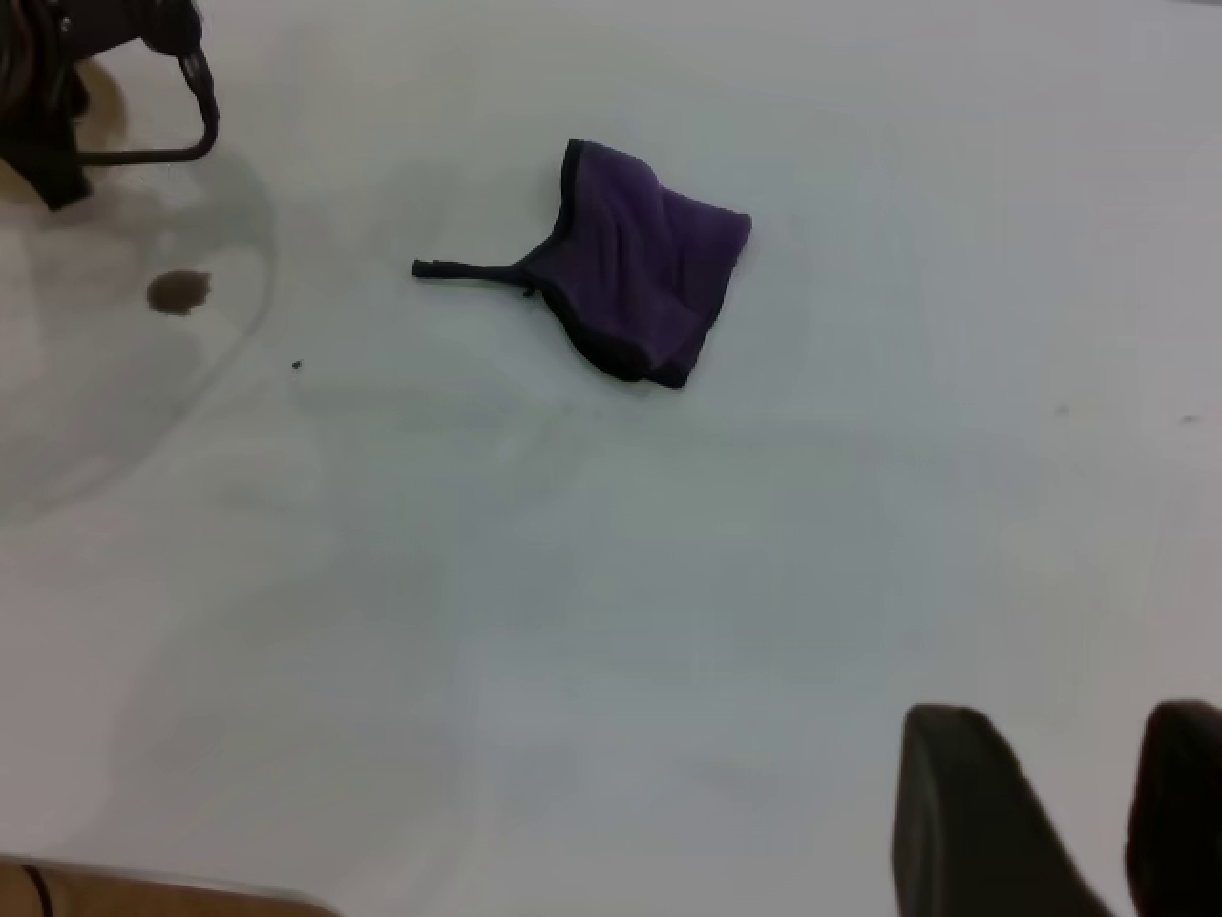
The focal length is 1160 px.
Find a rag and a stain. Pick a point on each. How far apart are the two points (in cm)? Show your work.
Rag: pixel (642, 266), depth ≈ 61.0 cm
Stain: pixel (182, 289), depth ≈ 61.7 cm
Offset across the image ≈ 24.3 cm
Depth offset = 61.7 - 61.0 = 0.7 cm
Total distance = √(offset across the image² + depth offset²) = √(24.3² + 0.7²) = 24.3 cm
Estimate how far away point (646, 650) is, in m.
0.507
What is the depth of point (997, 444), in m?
0.563
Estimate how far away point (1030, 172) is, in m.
0.657
